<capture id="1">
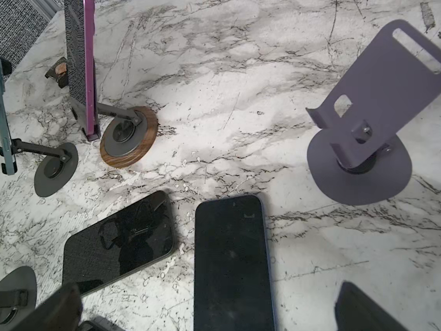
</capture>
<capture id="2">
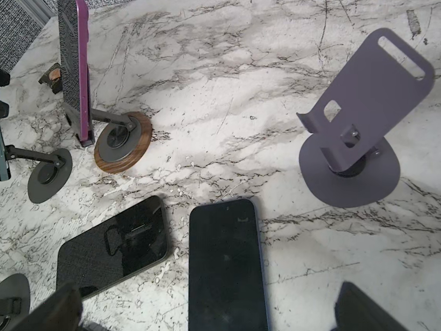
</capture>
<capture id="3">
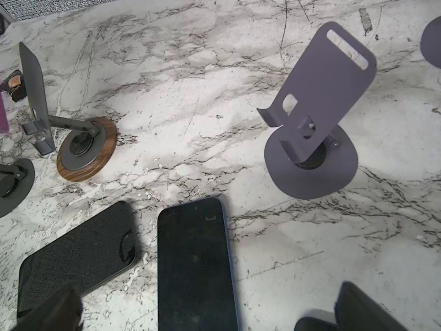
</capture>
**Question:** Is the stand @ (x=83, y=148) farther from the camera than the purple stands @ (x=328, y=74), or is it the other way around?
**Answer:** The stand

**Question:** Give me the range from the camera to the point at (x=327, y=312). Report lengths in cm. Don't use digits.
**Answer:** Twenty-one centimetres

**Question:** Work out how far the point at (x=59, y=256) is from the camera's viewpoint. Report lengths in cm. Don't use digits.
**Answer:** Thirty centimetres

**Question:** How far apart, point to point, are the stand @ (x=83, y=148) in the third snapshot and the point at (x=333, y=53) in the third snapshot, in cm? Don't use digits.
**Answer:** Thirty-three centimetres

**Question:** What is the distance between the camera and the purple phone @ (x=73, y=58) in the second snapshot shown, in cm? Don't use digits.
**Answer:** Twenty-six centimetres

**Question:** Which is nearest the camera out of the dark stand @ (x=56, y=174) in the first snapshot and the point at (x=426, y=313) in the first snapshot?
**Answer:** The point at (x=426, y=313) in the first snapshot

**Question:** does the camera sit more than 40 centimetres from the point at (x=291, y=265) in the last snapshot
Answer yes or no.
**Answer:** No

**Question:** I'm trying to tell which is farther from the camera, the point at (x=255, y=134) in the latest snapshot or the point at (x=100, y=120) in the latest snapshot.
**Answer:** The point at (x=100, y=120) in the latest snapshot

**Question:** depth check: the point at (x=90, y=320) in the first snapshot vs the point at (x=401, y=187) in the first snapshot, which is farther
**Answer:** The point at (x=90, y=320) in the first snapshot

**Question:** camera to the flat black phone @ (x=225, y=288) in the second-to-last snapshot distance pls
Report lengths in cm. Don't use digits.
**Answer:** Twenty-four centimetres

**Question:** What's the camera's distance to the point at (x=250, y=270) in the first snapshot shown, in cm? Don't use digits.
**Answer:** Twenty-four centimetres

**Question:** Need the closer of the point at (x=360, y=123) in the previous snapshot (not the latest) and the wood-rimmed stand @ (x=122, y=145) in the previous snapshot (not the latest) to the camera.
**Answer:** The point at (x=360, y=123) in the previous snapshot (not the latest)

